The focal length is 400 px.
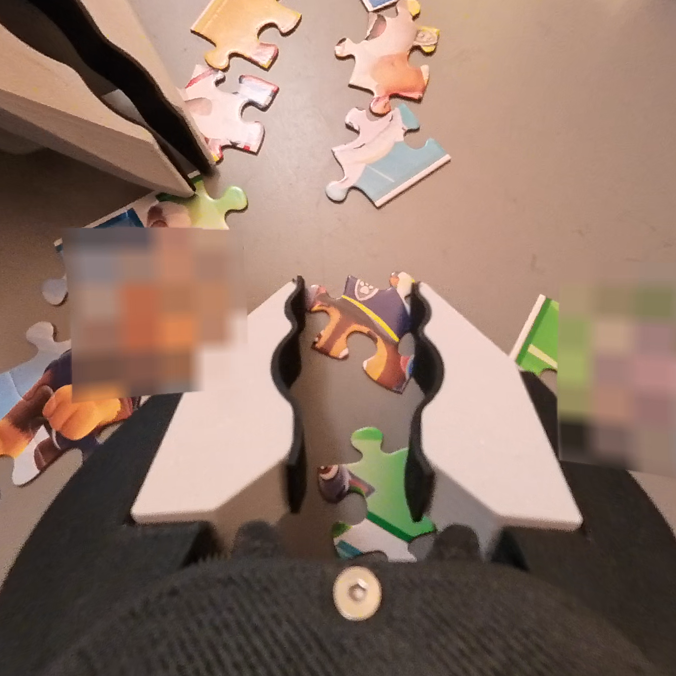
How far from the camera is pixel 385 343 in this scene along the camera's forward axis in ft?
0.50

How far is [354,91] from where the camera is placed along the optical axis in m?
0.17

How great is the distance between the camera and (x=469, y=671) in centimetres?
4.5

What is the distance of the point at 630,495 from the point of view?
0.211 feet

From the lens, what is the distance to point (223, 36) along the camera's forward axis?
0.563 ft

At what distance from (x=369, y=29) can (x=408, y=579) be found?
20.7 centimetres

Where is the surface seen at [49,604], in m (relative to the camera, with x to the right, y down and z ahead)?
(-0.037, 0.035, 0.056)

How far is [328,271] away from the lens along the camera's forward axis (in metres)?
0.16

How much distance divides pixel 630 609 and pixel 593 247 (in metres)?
0.14

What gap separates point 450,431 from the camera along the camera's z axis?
7.6 centimetres

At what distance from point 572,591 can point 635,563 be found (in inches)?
0.45

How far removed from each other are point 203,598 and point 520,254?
0.15 metres

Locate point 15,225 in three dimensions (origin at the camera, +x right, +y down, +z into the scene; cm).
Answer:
(-12.9, -4.6, 16.6)

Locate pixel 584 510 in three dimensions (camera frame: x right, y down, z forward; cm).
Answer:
(4.0, 2.7, 6.3)

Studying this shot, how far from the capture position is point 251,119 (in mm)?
168

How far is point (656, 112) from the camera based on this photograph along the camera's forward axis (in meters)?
0.16
